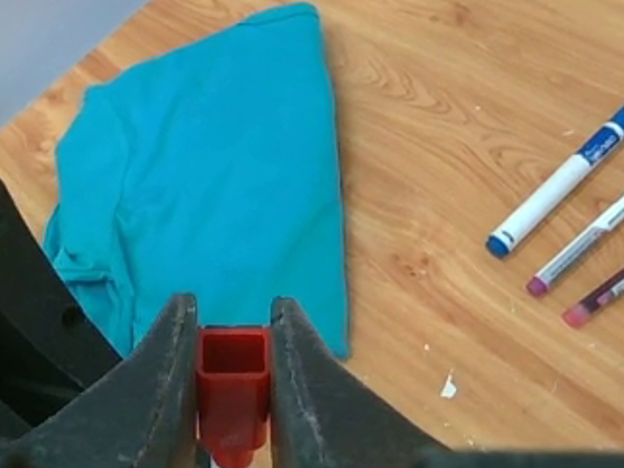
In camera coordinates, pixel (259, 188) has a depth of 0.518 m.
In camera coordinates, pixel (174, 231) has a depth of 0.524 m.
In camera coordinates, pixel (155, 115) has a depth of 0.577 m.
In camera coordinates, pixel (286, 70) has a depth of 0.566 m.
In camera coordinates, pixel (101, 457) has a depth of 0.074 m.
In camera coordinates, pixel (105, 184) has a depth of 0.557 m.
